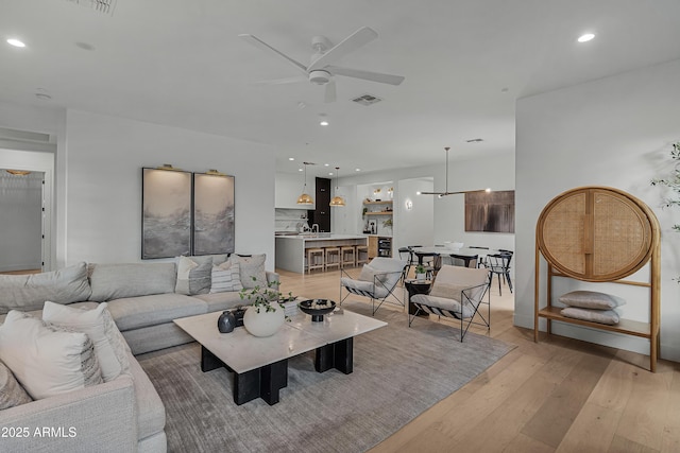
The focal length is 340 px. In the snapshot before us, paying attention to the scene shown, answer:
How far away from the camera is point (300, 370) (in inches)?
118

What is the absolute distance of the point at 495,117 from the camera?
4973 millimetres

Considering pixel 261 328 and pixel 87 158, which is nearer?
pixel 261 328

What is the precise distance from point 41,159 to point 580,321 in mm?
9205

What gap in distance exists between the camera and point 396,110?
15.5ft

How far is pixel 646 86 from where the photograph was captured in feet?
11.2

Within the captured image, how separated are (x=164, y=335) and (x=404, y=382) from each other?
2395 mm

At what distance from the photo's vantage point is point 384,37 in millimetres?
2805

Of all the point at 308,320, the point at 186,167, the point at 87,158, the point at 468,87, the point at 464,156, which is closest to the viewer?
the point at 308,320

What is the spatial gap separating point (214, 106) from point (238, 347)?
337cm

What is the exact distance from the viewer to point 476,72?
11.5ft

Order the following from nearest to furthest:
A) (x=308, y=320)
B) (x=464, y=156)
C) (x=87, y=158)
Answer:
(x=308, y=320)
(x=87, y=158)
(x=464, y=156)

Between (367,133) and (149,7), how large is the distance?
3928 millimetres

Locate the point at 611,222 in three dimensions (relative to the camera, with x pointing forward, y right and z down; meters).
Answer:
(3.32, 2.67, -0.04)

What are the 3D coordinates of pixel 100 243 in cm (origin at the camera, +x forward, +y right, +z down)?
(492, -349, 25)

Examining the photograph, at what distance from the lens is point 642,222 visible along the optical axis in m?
3.14

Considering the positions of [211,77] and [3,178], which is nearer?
[211,77]

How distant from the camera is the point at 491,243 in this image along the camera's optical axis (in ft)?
26.0

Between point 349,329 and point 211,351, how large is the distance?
1144 mm

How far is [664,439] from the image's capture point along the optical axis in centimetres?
211

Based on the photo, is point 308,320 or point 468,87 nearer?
point 308,320

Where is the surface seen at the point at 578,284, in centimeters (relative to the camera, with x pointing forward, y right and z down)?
(385, 272, 67)

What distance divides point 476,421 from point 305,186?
9822mm
